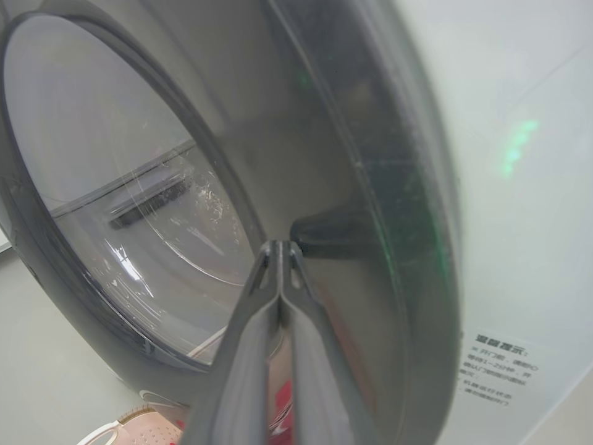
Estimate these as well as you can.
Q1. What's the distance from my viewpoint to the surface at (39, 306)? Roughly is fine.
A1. 0.70 m

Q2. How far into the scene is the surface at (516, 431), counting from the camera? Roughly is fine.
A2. 0.15 m

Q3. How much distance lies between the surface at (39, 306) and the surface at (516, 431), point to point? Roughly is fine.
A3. 0.94 m

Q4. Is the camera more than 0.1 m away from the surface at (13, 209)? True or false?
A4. True

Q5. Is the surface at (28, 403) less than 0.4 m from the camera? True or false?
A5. False

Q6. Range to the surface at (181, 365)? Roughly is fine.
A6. 0.28 m

